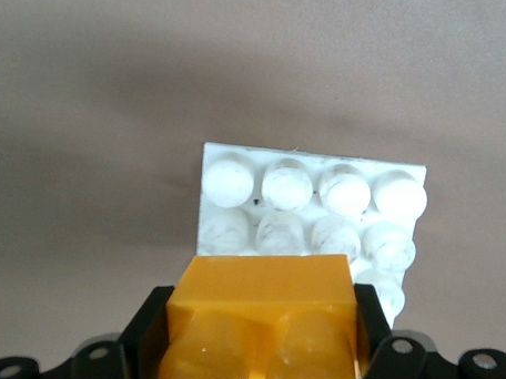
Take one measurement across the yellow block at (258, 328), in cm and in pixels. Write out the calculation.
Physical span ≈ 6.1 cm
Endpoints: (169, 328), (355, 328)
Apparent span = 355 − 169 = 186 px
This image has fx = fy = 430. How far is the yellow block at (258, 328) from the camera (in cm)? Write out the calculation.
Depth = focal length × physical span ÷ apparent span = 430 × 6.1 ÷ 186 = 14.1 cm
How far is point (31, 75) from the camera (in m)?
0.23
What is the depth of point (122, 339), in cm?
11.9
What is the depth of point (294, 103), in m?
0.24
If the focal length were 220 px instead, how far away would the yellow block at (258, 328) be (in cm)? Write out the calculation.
Depth = focal length × physical span ÷ apparent span = 220 × 6.1 ÷ 186 = 7.2 cm
